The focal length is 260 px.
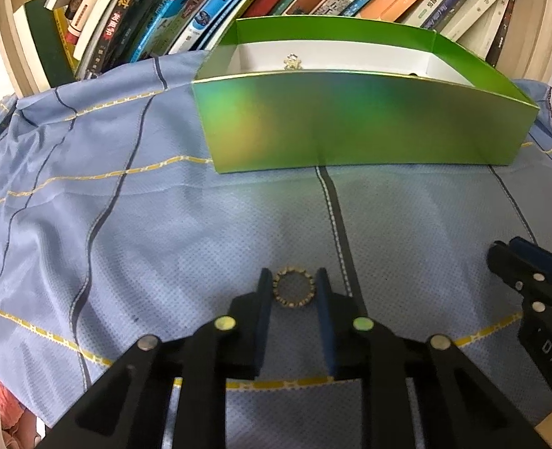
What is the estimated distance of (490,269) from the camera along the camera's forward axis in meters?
0.12

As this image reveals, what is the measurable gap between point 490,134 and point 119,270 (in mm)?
285

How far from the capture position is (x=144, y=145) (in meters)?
0.21

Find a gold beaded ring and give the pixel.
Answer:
(294,288)

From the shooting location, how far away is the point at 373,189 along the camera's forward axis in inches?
6.38

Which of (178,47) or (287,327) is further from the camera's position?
(178,47)

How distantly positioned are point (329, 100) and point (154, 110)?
8.09 inches

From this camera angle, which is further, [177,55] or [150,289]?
[177,55]

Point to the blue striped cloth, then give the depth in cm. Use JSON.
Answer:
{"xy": [126, 237], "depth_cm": 15.0}

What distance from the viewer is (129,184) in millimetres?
182

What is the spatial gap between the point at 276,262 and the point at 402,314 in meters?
0.07

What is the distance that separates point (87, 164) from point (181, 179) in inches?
5.17

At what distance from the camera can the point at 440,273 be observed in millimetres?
126

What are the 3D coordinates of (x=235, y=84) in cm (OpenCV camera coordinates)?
(-2.3, -7.4, 12.0)

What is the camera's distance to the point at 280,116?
13.9cm

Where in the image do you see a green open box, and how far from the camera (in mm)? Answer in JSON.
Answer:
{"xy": [358, 120], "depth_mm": 141}

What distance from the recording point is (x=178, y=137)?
0.684 feet

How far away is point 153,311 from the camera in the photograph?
0.12m

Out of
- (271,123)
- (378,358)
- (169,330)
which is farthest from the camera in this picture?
(271,123)

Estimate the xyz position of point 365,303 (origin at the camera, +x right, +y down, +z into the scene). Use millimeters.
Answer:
(46, 41, 123)
